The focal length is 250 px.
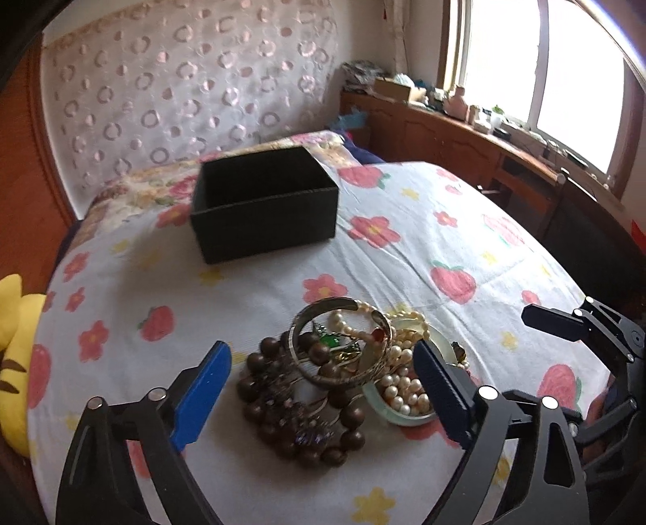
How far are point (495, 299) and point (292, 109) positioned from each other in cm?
207.1

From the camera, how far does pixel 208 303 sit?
0.604 feet

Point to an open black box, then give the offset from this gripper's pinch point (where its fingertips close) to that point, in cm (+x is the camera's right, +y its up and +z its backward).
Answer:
(265, 202), offset (-4.5, 9.1, -5.4)

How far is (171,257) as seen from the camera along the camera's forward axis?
0.716ft

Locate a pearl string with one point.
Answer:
[404,388]

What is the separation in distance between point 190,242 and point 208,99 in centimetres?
182.1

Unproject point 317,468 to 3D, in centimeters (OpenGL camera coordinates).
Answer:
(-0.3, -10.9, -10.9)

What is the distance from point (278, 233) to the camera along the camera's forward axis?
0.212 meters

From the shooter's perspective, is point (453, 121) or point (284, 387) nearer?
point (284, 387)

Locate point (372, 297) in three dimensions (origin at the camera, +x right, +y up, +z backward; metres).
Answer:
(0.039, -0.018, -0.194)

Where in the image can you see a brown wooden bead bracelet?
(299, 420)

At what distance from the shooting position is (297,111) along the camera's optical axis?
5.649 feet

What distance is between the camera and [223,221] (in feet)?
0.603

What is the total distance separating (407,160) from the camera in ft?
4.863

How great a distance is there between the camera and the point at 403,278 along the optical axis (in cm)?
21.0

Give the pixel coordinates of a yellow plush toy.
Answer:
(14,355)

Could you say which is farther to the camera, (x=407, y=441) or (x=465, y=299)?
(x=465, y=299)

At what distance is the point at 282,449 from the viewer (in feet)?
0.354

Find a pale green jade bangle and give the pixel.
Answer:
[388,412]

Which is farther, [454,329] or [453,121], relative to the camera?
[453,121]

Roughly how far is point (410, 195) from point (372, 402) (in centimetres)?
27.9

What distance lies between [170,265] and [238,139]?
6.263ft

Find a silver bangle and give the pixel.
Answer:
(343, 343)
